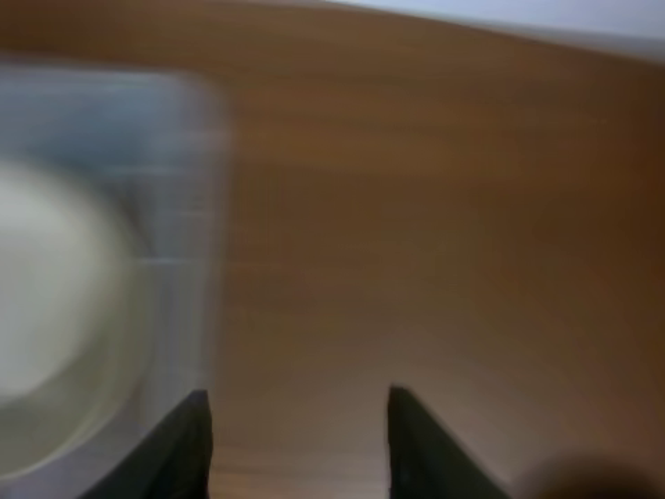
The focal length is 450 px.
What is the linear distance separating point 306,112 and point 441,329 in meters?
0.198

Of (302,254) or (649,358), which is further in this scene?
(649,358)

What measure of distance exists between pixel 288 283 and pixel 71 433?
0.600ft

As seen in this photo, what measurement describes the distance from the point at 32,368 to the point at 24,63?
0.707 ft

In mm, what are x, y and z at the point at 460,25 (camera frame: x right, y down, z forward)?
(105, -185, 381)

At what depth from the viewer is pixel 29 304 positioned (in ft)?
0.935

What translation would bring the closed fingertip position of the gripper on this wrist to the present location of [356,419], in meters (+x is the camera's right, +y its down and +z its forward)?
(0.027, 0.093, 0.246)

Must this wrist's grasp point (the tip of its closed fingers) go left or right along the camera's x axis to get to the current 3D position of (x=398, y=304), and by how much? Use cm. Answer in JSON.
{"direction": "right", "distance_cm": 5.9}

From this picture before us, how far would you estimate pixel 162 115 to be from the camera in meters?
0.318

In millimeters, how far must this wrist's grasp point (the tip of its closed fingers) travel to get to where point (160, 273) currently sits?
245

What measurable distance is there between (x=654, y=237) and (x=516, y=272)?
0.135 m

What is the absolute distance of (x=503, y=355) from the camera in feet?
1.218

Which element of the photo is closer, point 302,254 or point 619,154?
point 302,254

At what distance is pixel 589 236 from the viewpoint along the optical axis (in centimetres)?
39.7

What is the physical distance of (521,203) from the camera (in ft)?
1.260

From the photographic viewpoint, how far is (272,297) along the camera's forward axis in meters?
0.331

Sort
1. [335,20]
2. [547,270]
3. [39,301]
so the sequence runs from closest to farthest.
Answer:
[39,301] < [335,20] < [547,270]

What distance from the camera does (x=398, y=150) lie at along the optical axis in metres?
0.362

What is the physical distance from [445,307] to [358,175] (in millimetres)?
124

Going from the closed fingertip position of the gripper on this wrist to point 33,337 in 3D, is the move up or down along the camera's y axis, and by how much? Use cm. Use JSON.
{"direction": "down", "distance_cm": 2.5}

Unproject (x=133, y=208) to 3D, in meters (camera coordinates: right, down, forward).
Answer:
(-0.142, -0.029, 0.309)

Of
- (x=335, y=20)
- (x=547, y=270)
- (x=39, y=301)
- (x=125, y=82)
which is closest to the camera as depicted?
(x=39, y=301)

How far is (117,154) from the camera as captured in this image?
12.14 inches

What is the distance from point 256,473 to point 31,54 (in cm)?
34.3

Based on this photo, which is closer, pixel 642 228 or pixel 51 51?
pixel 51 51

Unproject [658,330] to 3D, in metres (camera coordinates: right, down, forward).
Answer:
(0.274, 0.069, 0.406)

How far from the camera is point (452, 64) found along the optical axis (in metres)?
0.378
